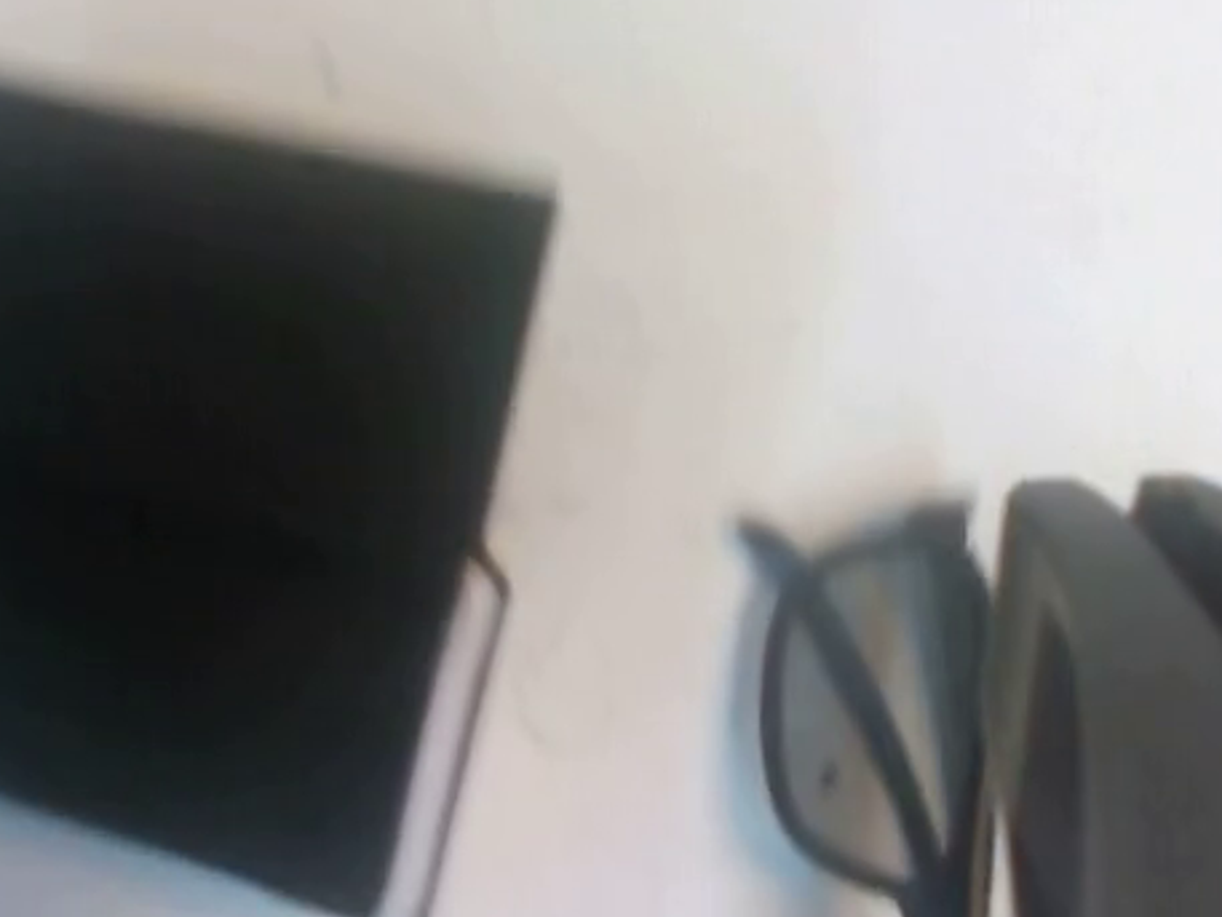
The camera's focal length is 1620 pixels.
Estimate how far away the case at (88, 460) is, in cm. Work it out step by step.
Actual span ≈ 13.3 cm
Opposite edges: (6, 792), (173, 123)
Span in pixels = √((173 − 6)² + (792 − 123)²) = 690 px
Distance = focal length × actual span / span in pixels = 1620 × 13.3 / 690 = 31.2 cm
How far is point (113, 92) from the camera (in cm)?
38.0
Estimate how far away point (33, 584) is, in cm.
31.2
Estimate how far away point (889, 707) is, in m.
0.307
